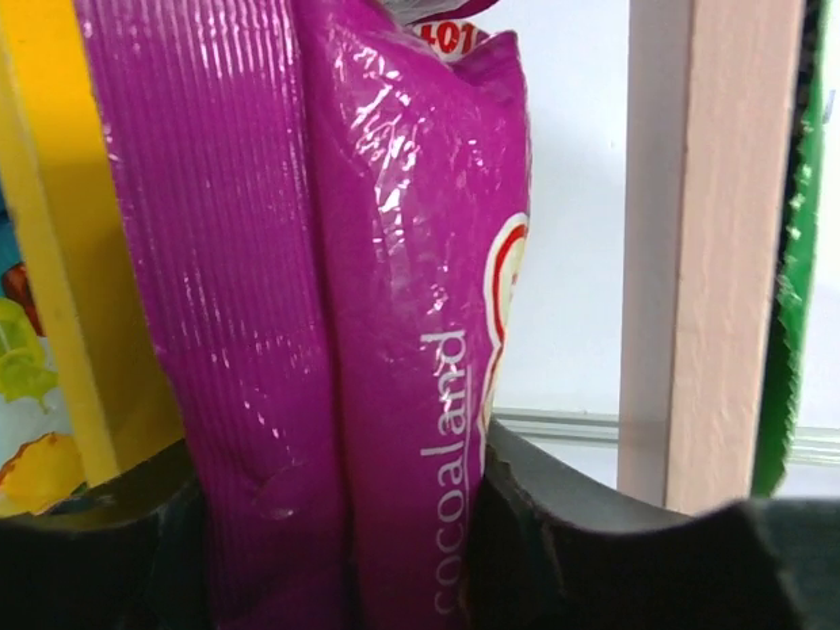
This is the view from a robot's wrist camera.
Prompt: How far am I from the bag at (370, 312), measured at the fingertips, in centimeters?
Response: 7.7 cm

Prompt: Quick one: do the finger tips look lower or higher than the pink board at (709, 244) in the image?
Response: Lower

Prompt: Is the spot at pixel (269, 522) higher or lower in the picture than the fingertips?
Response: Lower

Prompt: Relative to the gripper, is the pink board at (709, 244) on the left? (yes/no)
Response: No

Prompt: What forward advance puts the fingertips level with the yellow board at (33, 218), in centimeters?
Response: 1.6 cm

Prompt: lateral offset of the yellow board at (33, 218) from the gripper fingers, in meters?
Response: 0.069 m to the left

